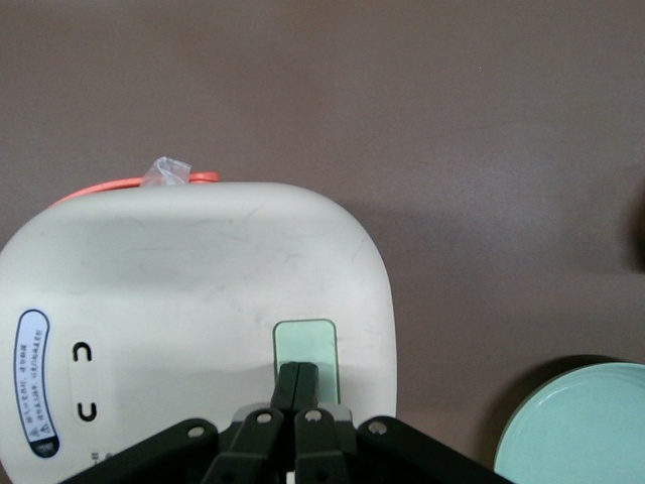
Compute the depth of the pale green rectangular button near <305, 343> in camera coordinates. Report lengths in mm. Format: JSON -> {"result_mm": 157}
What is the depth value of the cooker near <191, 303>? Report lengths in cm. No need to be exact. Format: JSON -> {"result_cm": 16}
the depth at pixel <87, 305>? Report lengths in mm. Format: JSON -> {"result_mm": 158}
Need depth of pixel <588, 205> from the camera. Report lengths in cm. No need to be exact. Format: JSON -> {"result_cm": 33}
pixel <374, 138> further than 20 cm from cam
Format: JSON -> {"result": true}
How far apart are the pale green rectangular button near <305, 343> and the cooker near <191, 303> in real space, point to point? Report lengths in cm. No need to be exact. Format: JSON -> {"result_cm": 5}
